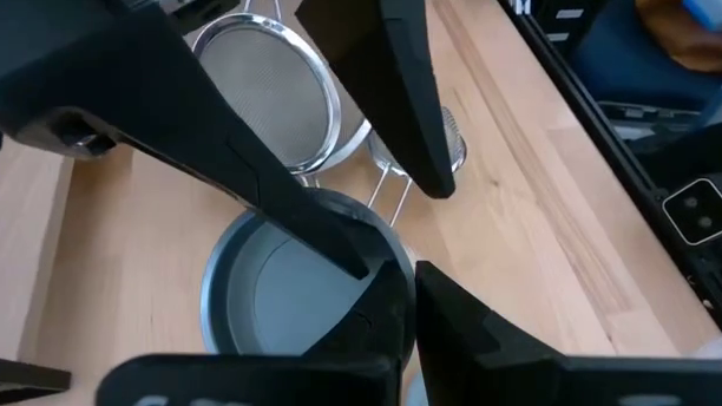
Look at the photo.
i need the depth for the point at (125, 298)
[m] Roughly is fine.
About 0.26 metres

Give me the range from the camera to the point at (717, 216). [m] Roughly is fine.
About 0.28 metres

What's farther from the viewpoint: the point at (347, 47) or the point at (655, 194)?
The point at (655, 194)

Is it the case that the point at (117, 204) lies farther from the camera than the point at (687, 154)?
No

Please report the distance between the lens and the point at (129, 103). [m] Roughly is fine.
About 0.07 metres

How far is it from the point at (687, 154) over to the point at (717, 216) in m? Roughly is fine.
About 0.14 metres

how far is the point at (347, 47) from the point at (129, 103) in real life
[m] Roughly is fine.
About 0.06 metres

